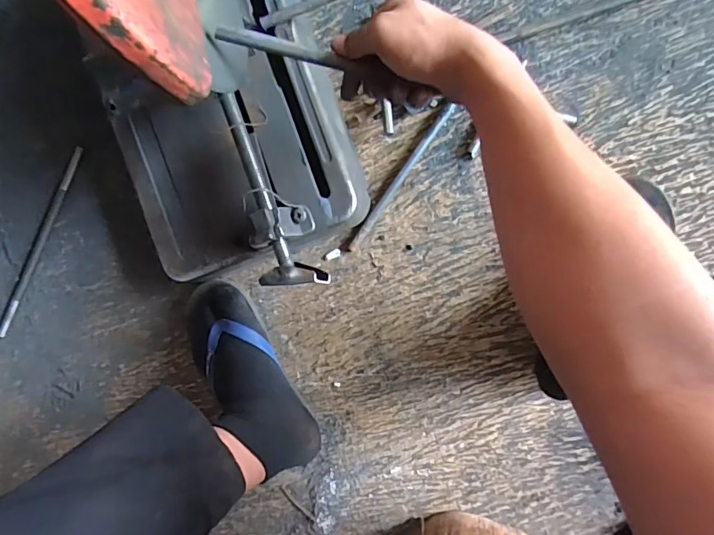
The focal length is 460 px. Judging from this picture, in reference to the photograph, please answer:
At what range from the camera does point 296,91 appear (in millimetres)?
522

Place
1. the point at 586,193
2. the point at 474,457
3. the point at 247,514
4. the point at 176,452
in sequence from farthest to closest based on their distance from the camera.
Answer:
the point at 247,514, the point at 474,457, the point at 176,452, the point at 586,193

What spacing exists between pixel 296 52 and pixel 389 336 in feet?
1.18

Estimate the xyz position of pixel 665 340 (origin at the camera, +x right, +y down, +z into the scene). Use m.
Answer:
(0.138, 0.033, 0.204)

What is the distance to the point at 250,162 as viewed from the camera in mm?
503

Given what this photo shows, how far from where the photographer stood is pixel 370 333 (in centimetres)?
60.0

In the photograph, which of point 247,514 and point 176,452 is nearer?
point 176,452

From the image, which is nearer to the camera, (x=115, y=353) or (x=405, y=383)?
(x=405, y=383)

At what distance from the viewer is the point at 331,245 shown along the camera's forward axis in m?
0.60

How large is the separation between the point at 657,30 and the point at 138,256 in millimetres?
696

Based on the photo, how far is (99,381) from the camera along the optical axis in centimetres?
67.2

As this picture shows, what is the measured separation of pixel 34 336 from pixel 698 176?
891 mm

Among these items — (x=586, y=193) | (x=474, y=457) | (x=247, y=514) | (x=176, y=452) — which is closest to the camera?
(x=586, y=193)

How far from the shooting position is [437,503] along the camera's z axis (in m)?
0.60

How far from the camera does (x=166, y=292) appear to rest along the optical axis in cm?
64.5

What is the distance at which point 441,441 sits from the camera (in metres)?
0.59

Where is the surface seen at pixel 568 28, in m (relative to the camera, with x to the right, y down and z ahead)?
(0.240, -0.271, 0.520)

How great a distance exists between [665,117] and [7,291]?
891 millimetres

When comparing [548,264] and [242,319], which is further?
[242,319]

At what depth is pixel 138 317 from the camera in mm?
659

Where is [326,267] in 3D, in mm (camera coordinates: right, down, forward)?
(-40, 1, 605)

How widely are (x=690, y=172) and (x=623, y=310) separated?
40.5 centimetres

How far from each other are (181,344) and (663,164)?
25.23 inches
